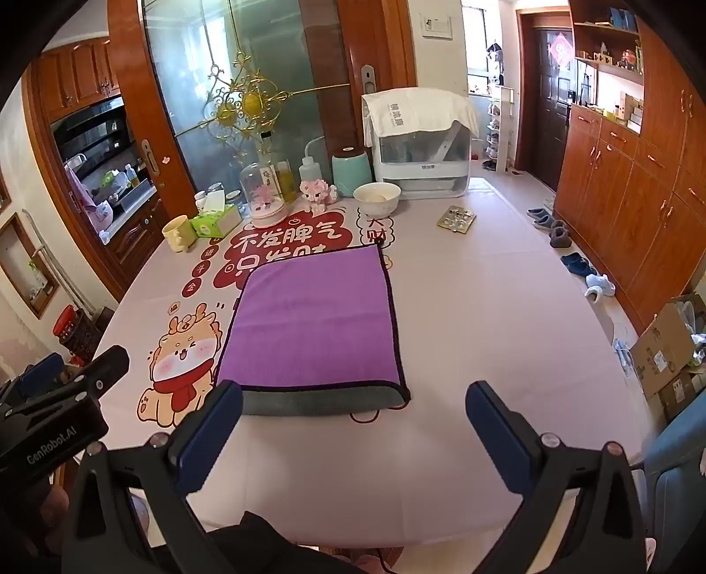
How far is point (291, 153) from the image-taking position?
2.443ft

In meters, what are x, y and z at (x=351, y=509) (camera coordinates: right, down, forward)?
(-0.003, 0.243, 0.251)

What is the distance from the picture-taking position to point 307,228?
0.657 metres

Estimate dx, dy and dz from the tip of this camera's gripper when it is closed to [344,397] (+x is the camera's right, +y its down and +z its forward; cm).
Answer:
(-1.3, 8.6, 21.0)

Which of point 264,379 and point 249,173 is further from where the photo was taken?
point 249,173

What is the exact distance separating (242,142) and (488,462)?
1017mm

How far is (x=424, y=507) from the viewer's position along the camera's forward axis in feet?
0.791

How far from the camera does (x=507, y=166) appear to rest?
2.577 metres

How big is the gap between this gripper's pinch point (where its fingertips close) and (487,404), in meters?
0.064

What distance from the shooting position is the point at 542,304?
40.5 cm

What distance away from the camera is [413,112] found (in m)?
0.502

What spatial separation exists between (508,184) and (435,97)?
96.67 inches

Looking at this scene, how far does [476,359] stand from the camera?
1.187 ft

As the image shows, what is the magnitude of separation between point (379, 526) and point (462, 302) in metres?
0.365

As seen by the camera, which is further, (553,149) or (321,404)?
(553,149)

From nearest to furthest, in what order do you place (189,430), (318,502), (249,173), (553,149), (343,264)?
(189,430) < (318,502) < (343,264) < (249,173) < (553,149)

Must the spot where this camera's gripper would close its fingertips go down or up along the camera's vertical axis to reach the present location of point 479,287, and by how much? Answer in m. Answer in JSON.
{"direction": "up", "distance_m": 0.066}

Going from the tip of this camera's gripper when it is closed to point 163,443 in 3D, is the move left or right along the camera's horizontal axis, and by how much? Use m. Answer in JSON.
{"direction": "left", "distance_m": 0.062}

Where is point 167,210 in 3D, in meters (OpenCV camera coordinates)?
(-0.766, -0.380, 0.862)

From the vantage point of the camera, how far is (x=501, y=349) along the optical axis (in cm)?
36.6

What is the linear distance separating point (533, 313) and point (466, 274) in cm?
14.9

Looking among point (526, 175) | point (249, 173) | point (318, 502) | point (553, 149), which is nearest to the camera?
point (318, 502)

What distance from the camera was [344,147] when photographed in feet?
2.415

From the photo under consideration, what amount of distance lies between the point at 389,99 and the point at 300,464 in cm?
73.7

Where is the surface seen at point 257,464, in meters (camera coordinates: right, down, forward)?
(-0.129, 0.214, 0.298)

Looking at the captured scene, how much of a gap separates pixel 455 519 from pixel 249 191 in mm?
790

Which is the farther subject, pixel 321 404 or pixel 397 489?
pixel 321 404
